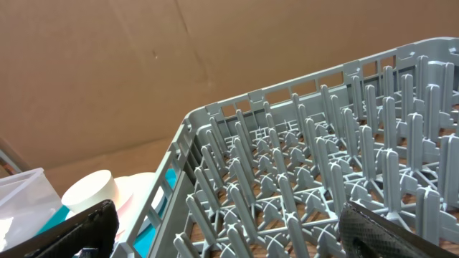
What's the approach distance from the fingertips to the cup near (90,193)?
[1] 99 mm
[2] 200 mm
2
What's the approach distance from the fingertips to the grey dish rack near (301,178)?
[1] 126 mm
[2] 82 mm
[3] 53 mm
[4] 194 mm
4
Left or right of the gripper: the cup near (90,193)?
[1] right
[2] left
2
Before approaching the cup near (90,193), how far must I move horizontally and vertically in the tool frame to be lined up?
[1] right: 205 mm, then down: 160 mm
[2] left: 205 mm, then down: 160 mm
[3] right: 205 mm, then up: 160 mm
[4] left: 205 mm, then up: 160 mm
2
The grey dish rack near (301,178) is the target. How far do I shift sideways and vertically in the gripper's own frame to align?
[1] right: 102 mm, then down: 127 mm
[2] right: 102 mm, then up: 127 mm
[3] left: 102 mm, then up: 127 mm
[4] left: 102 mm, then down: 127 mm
1
